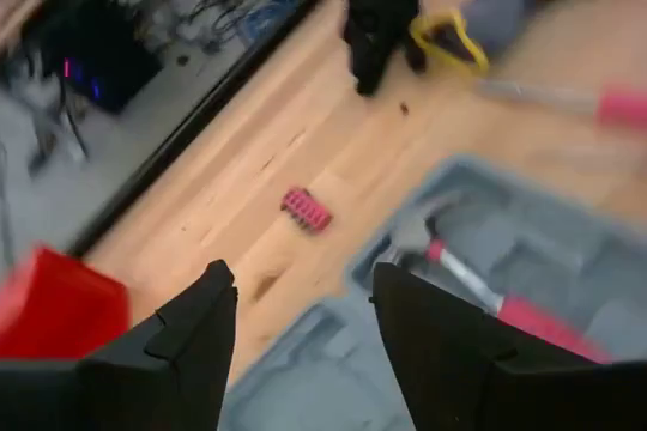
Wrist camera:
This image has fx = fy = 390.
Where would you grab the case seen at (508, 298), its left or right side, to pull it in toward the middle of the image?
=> left
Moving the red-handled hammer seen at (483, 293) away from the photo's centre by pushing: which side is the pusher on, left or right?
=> left
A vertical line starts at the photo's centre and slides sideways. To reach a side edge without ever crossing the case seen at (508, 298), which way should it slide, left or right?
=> left
